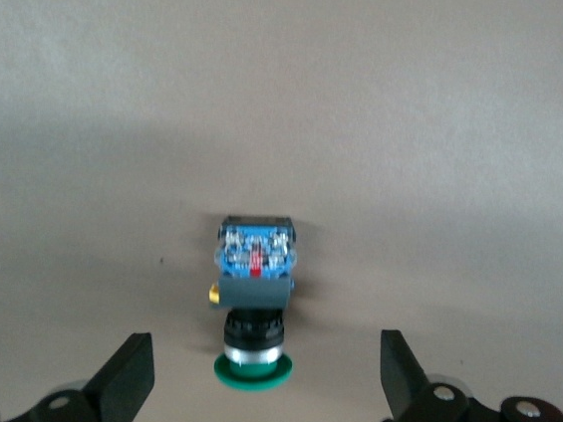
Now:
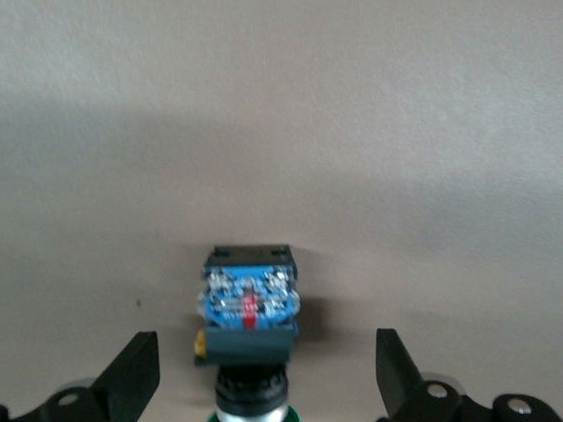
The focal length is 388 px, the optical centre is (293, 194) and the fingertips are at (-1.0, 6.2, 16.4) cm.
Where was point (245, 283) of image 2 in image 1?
[254, 240]
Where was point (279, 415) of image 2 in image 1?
[276, 353]
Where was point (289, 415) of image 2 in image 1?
[284, 358]
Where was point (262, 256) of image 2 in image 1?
[268, 221]
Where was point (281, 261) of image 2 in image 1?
[283, 224]
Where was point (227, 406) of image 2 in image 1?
[233, 342]
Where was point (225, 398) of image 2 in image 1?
[232, 336]
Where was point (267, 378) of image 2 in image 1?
[268, 321]
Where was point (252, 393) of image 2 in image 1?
[255, 332]
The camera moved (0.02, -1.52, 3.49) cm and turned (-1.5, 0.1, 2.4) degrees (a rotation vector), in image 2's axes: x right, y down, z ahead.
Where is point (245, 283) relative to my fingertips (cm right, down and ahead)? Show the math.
Same point in image 1: (254, 240)
Lens distortion: small
With the camera's turn undone = (254, 240) rotated by (1.5, -0.1, -2.4) degrees = (255, 231)
Disparity in y = 231 - 283 = -52 px
Pixels from centre = 231 - 194 = 37 px
Depth = (focal length * move down - pixels from centre * move ahead) / disparity = (388 * (-1.52) - 37 * 3.49) / (-52) = (-589.76 - 129.13) / (-52) = -718.89 / (-52) = 13.8 cm
Right of the camera = (x - centre x) * depth / focal length = (245 - 293) * 13.8 / 388 = -1.7 cm
Down from the camera = (y - centre y) * depth / focal length = (283 - 194) * 13.8 / 388 = 3.2 cm
From the fingertips = (right, down, depth) - fingertips = (-1.7, 3.2, 13.8) - (-1.0, 6.2, 16.4) = (-0.7, -3.0, -2.6) cm
Between the fingers? no
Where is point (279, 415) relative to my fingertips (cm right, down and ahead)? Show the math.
Same point in image 1: (276, 353)
Lens distortion: small
With the camera's turn undone = (276, 353) rotated by (1.5, -0.1, -2.4) degrees = (282, 342)
Disparity in y = 342 - 415 = -73 px
Pixels from centre = 342 - 194 = 148 px
Depth = (focal length * move down - pixels from centre * move ahead) / disparity = (388 * (-1.52) - 148 * 3.49) / (-73) = (-589.76 - 516.52) / (-73) = -1106.28 / (-73) = 15.2 cm
Right of the camera ≈ -0.5 cm
Down from the camera ≈ 8.8 cm
From the fingertips = (right, down, depth) - fingertips = (-0.5, 8.8, 15.2) - (-1.0, 6.2, 16.4) = (0.5, 2.6, -1.2) cm
Between the fingers? no
